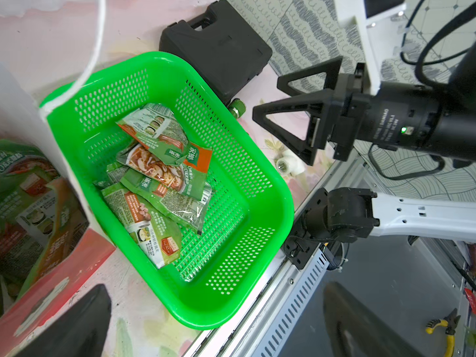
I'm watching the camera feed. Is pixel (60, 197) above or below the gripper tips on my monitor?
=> Above.
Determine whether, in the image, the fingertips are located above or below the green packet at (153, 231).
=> Below.
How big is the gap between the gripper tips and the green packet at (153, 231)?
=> 9.4 in.
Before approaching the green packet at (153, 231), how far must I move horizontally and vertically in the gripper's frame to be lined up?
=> 3.5 in left, 5.0 in down.
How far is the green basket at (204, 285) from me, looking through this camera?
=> 14.6 in.
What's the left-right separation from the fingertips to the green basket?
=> 0.8 in left.
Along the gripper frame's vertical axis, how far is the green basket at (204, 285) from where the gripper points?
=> 9.5 in down.
